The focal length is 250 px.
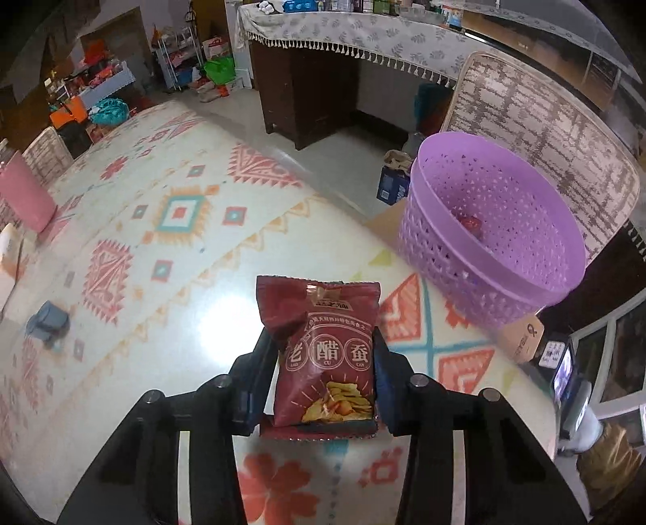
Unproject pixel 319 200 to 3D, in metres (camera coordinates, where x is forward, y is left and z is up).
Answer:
(0.189, 0.002, 0.054)

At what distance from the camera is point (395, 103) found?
1257 mm

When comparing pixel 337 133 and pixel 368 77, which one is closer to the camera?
pixel 368 77

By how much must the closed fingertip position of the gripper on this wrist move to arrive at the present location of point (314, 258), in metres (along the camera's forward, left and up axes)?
(0.033, 0.004, 0.042)

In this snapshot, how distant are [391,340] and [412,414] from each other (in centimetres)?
7.3

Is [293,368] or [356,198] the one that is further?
[356,198]

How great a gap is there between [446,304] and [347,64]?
62.93 inches

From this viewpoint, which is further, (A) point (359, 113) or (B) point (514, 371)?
(A) point (359, 113)

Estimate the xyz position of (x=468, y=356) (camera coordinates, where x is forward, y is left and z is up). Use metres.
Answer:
(0.127, -0.091, -0.054)

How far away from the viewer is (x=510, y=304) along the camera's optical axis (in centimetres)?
14.9

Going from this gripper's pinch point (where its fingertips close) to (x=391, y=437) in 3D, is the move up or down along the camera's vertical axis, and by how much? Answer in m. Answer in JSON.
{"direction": "down", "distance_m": 0.056}

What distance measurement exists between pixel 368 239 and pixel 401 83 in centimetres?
149.4

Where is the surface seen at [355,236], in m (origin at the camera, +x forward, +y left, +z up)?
(0.172, -0.024, 0.023)

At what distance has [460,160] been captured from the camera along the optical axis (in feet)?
0.834

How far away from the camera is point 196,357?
0.430 feet

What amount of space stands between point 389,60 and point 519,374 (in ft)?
3.091

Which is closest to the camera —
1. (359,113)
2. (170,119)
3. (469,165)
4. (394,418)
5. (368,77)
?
(394,418)

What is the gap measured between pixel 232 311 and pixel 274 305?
0.050 metres

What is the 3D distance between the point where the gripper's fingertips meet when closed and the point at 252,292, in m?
0.052

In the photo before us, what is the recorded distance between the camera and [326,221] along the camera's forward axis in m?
0.179

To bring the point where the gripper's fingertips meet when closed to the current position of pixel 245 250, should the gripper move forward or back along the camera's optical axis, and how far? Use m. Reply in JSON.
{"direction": "forward", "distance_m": 0.037}

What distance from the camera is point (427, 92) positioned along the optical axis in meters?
0.836

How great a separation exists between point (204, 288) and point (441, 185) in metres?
0.296

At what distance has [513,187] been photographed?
245 mm

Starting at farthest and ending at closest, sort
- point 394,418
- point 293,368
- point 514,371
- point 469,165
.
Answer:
point 469,165 > point 514,371 > point 293,368 > point 394,418

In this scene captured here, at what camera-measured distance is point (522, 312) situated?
15.6cm

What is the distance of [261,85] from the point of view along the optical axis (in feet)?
3.991
